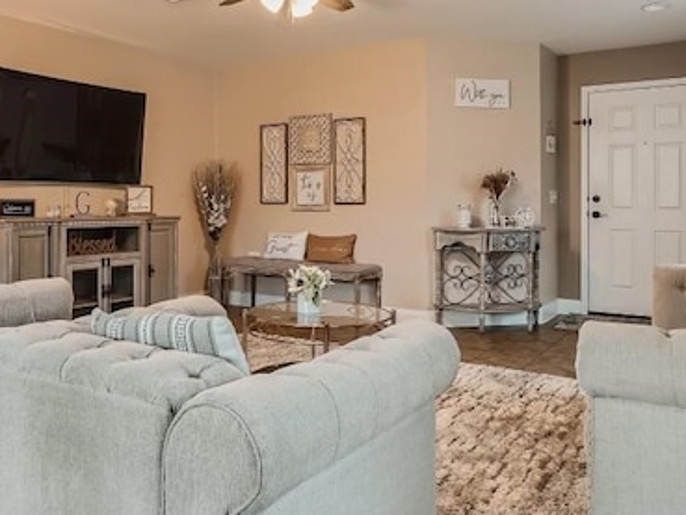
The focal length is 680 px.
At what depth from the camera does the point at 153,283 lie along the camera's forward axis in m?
5.73

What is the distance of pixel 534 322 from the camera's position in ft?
19.4

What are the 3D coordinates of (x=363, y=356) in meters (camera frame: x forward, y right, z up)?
(1.59, 0.04, -0.22)

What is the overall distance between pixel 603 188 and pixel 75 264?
4670 millimetres

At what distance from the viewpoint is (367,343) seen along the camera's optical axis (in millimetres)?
1693

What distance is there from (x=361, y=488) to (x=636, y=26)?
5.12 m

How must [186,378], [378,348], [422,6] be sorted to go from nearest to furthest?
[186,378], [378,348], [422,6]

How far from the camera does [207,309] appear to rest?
2275mm

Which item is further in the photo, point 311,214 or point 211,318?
point 311,214

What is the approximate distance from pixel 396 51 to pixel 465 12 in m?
1.00

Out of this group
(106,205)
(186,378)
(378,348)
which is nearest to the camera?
(186,378)

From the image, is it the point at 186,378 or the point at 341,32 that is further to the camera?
the point at 341,32

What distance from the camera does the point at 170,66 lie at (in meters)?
6.31

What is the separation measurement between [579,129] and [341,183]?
227 cm

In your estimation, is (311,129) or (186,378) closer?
(186,378)

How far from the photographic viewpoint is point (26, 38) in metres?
5.00

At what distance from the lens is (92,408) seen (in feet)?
4.43

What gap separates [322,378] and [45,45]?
4805 mm

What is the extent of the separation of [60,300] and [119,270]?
2.85m

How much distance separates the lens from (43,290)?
2634 millimetres

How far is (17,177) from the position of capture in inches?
196

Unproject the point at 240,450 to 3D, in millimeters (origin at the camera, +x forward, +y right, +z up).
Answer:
(1144, -172, -319)

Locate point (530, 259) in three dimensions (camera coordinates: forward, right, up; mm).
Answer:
(5872, 1557, -3)
